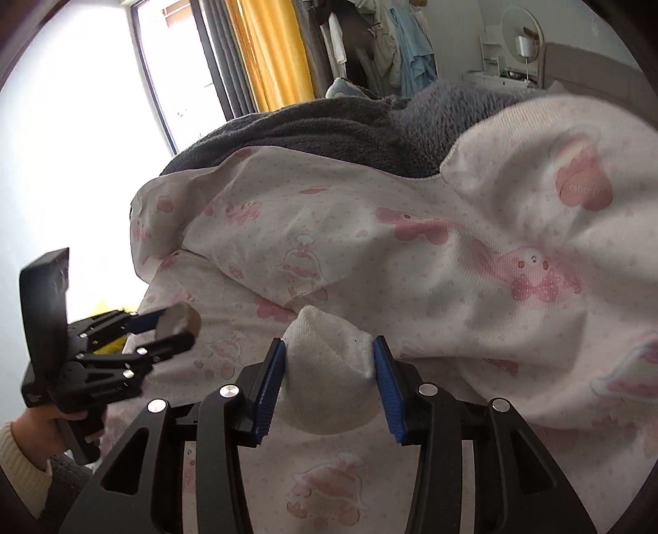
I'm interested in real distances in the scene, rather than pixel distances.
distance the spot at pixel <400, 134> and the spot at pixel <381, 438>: 28.0 centimetres
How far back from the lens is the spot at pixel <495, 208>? 12.9 centimetres
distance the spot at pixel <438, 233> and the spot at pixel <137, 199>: 42.0 centimetres
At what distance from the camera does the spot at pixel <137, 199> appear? 30.8 centimetres
